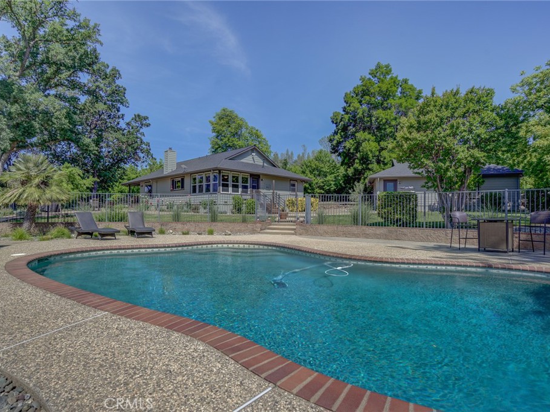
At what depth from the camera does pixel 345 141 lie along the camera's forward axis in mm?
37662

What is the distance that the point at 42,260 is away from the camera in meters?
7.46

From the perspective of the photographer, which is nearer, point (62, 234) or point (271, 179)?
point (62, 234)

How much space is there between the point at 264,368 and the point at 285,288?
359cm

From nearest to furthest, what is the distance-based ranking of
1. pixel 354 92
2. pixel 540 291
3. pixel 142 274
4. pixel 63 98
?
pixel 540 291
pixel 142 274
pixel 63 98
pixel 354 92

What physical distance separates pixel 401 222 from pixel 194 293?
10436 millimetres

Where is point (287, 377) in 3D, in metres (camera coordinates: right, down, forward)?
(0.09, 1.29, 2.20)

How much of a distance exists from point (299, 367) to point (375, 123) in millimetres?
37332

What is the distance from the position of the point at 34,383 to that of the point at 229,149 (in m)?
43.3

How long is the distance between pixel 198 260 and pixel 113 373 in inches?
260

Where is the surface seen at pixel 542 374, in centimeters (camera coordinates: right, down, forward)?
(262, 166, 301)

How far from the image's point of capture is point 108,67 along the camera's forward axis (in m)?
34.2

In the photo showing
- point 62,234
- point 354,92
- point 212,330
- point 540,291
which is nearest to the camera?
point 212,330

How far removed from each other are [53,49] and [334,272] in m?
27.8

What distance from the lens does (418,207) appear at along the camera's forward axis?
12.7 metres

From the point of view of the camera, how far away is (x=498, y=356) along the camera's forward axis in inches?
133

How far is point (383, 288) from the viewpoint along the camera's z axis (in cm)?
587

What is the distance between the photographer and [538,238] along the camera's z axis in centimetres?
952

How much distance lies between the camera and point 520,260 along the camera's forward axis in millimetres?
7492

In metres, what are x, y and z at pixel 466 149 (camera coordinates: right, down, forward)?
(8.05, -2.37, 12.75)

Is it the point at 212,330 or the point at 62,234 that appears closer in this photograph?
the point at 212,330

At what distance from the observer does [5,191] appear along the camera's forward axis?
1187 cm

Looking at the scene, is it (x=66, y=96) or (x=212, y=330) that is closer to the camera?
(x=212, y=330)
